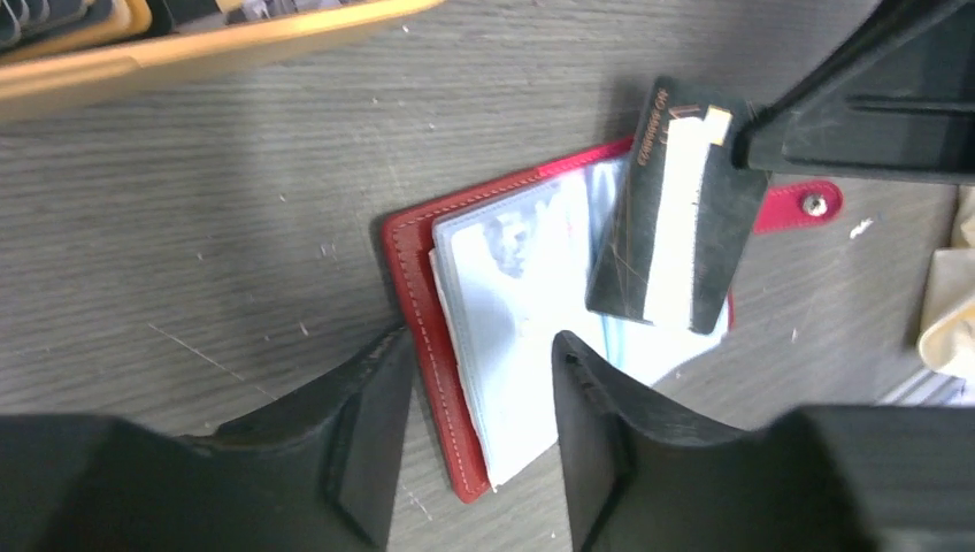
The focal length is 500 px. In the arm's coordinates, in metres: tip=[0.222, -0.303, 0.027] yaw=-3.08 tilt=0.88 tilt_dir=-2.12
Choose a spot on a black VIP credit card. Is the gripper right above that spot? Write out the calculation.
Black VIP credit card: pixel (689, 201)
Spot straight below the gripper: (467, 333)
Offset right in the picture ~ 0.080 m
Offset up in the picture ~ 0.039 m
Picture right, in the arm's axes = (cos(yaw), sin(yaw)) = (cos(-3.08), sin(-3.08)) = (-0.998, -0.062)
Picture up, in the arm's axes = (-sin(yaw), cos(yaw)) = (0.062, -0.998)
Move = offset right * picture right + offset up * picture up = 0.080 * (-0.998, -0.062) + 0.039 * (0.062, -0.998) = (-0.077, -0.044) m
Target = tip + move = (0.222, -0.303) + (-0.077, -0.044) = (0.145, -0.347) m
Length of the move = sqrt((-0.077)**2 + (-0.044)**2) = 0.089 m
Lined up (within 0.02 m)? 0.089 >= 0.02, so no
